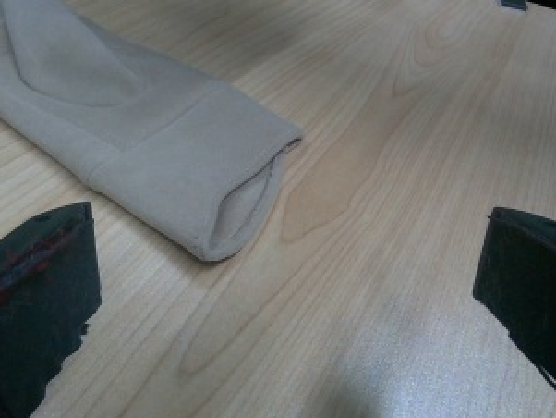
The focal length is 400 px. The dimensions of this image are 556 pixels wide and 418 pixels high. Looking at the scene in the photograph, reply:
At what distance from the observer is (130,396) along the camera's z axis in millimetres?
105

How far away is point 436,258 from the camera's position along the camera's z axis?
15.6 centimetres

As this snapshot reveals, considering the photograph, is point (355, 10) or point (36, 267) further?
point (355, 10)

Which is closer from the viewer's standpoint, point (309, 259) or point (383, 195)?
point (309, 259)

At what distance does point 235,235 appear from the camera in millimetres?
147

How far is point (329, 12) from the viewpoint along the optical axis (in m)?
0.297

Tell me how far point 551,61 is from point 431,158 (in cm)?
17.1

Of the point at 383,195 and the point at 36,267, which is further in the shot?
the point at 383,195

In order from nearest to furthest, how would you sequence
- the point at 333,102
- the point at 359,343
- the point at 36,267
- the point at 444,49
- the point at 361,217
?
the point at 36,267, the point at 359,343, the point at 361,217, the point at 333,102, the point at 444,49

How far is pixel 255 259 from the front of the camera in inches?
5.57

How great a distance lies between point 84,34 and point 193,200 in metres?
0.119

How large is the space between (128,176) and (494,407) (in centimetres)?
14.6

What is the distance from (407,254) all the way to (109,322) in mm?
107

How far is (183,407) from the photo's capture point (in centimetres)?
10.6

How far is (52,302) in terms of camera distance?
67 mm

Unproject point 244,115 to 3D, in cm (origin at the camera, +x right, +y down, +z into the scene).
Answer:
(-1.7, -4.6, 19.7)

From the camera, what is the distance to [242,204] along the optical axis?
15.8cm

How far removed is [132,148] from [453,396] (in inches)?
5.78

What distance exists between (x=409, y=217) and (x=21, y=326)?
0.474 ft

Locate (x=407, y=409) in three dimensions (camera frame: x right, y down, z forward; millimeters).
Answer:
(36, 57, 116)

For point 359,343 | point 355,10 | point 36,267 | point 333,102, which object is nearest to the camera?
point 36,267

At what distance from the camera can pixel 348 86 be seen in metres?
0.231

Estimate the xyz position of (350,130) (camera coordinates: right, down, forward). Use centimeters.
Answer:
(3.5, -3.9, 20.2)
